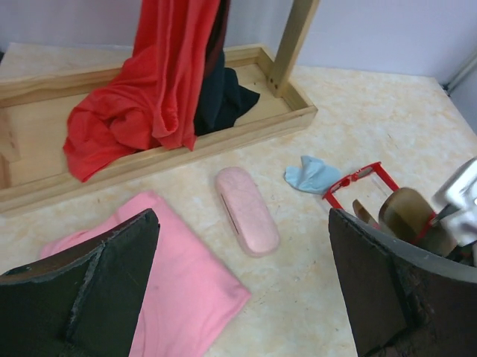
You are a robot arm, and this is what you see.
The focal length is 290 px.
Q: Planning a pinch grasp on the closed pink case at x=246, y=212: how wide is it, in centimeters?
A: Approx. 6.5 centimeters.
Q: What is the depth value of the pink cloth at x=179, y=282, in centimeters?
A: Approx. 39.3 centimeters.
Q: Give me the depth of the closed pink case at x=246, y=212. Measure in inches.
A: Approx. 18.0 inches.
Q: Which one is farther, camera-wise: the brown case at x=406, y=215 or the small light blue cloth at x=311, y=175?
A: The small light blue cloth.
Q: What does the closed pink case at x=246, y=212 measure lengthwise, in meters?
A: Approx. 0.157 meters.
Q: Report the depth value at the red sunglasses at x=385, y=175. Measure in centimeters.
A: Approx. 57.0 centimeters.
